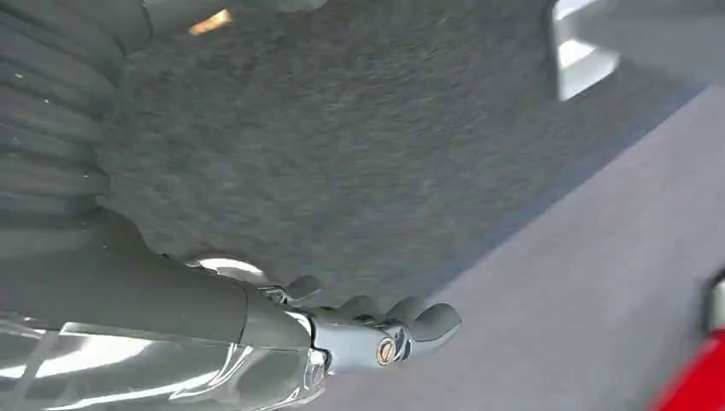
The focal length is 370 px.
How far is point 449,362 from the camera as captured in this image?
1481mm

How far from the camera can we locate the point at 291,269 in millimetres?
1021

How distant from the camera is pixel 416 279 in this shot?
1.261 meters
